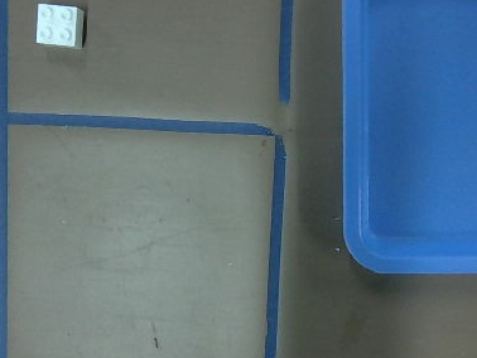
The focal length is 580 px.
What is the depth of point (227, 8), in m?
0.47
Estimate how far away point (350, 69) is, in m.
0.44
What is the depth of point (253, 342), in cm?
50.6
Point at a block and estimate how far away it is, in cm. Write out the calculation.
Location: (61, 23)
Edge pixels: (36, 24), (82, 28)
Apparent size = √((82 − 36)² + (28 − 24)²) = 46 px
Actual size ≈ 3.6 cm
Distance from the camera = focal length × actual size / apparent size = 580 × 3.6 / 46 = 45.4 cm
